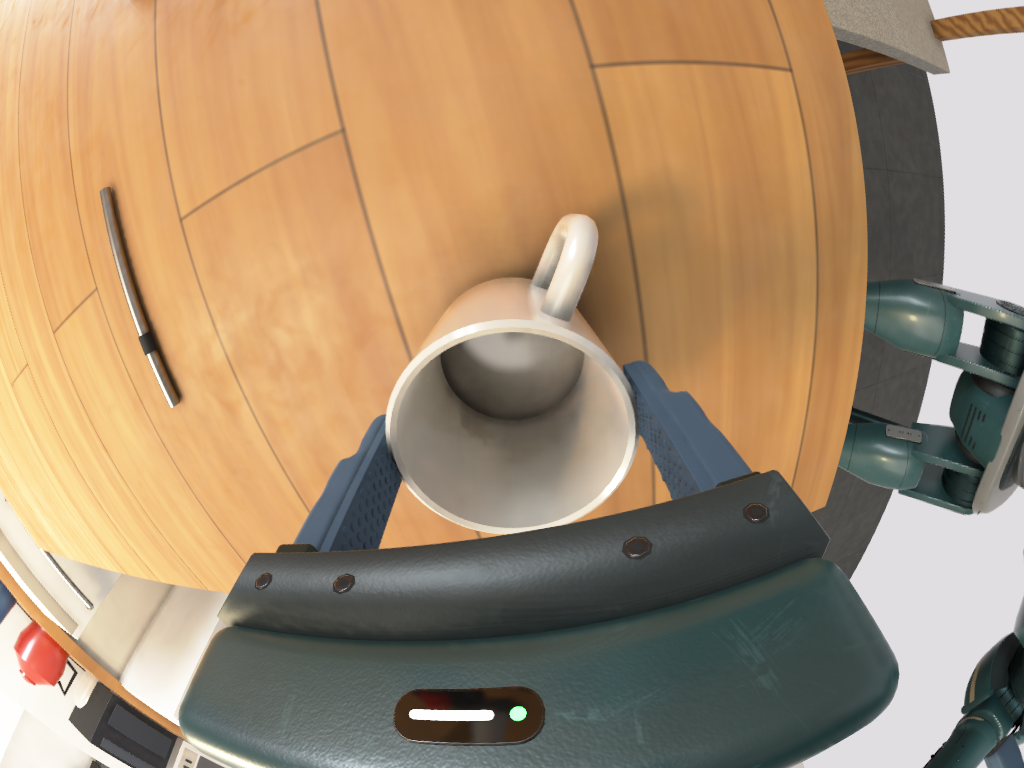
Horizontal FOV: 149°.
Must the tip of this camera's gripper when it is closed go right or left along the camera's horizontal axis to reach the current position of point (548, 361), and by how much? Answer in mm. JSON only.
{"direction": "right", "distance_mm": 20}

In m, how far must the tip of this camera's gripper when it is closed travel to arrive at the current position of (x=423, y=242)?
0.102

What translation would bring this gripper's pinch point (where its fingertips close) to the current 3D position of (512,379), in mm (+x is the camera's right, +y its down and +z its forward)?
(1, -13, 65)

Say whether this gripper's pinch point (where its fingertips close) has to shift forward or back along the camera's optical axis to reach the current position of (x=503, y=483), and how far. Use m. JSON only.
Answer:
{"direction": "forward", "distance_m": 0.025}

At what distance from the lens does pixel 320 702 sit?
3.8 centimetres

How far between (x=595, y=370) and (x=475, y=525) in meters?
0.090

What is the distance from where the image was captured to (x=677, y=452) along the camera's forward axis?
0.092 m

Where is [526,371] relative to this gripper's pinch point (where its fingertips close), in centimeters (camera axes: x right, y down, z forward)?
(0.8, -1.7, 6.3)

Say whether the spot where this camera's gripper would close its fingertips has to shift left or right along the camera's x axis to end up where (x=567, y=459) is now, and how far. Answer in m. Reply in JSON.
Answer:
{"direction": "right", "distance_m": 0.026}

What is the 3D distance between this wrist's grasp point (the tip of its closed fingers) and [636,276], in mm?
106

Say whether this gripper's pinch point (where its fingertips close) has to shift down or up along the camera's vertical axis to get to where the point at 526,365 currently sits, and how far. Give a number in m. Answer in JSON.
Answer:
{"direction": "up", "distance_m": 0.021}

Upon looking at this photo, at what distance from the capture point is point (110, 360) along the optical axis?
0.214 m

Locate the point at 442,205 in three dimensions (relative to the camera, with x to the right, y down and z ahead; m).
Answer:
(-0.035, -0.090, 0.183)

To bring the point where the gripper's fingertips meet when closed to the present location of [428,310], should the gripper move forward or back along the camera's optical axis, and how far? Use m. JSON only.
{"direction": "forward", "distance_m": 0.054}

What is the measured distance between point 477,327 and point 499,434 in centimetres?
10.7

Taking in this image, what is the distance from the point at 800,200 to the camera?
17.4cm

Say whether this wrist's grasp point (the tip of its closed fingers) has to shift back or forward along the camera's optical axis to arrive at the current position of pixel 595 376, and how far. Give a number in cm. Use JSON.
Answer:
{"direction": "forward", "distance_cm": 3.3}

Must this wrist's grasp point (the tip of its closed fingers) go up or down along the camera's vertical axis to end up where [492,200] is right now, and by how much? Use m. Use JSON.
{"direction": "up", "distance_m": 0.102}

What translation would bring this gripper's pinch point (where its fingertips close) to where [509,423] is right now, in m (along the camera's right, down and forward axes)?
(-0.001, 0.012, 0.072)

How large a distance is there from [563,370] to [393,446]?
0.363 ft
